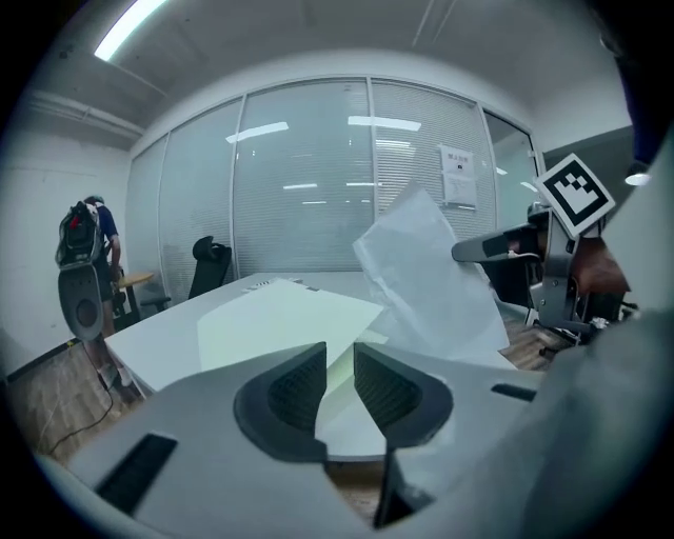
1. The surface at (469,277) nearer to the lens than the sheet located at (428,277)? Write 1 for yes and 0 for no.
1
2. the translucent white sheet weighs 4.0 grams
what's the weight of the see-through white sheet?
it weighs 4.0 grams.
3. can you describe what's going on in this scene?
a gripper is reaching over a white table with pale paper on it, while a second gripper on the right is by a translucent white sheet. behind the table there's a wall of glass panels with blinds, and someone stands off to the left. it looks like an indoor office-type room with a wood-look floor.
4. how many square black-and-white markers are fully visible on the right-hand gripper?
there's one.
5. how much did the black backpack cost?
can't tell from the photo
